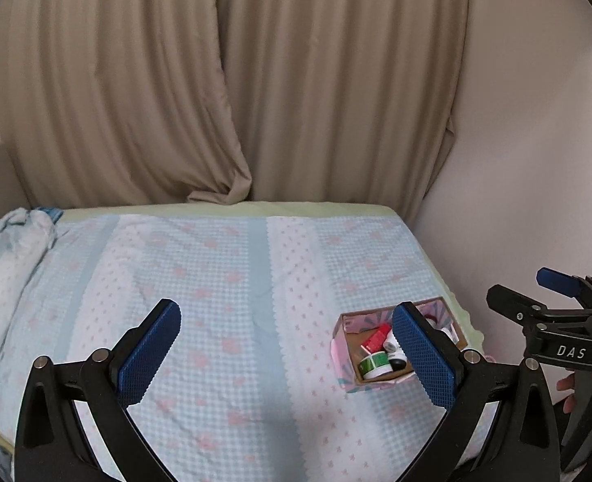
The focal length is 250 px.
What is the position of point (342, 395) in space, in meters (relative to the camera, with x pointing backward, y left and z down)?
(-0.474, -0.105, 0.340)

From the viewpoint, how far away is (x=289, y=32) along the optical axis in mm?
610

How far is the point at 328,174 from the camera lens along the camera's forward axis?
1014 millimetres

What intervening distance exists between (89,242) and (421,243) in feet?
4.608

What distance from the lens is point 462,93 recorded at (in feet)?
2.353

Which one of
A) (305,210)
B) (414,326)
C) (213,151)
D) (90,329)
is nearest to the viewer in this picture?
(414,326)

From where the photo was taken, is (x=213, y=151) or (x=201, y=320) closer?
(x=201, y=320)

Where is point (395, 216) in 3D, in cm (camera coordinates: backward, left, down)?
(-102.7, -43.1, -10.3)

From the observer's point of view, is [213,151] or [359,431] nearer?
[359,431]

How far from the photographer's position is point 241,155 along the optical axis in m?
0.820

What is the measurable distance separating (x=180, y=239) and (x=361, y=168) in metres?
0.769

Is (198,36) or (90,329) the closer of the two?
(90,329)

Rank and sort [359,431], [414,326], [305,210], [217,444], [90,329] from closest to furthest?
[414,326] < [217,444] < [359,431] < [90,329] < [305,210]

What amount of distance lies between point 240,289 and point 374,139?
78.1cm

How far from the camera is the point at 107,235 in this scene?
0.716m

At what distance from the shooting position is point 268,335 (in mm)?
575

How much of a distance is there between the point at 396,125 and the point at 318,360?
90.2 centimetres

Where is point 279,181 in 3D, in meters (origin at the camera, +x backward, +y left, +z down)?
(-1.001, 0.066, -0.243)

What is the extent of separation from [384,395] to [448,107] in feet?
3.328

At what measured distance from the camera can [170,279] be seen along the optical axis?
643 mm

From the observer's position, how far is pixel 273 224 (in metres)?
0.880

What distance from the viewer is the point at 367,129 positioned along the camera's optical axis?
888mm

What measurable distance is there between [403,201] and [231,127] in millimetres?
833
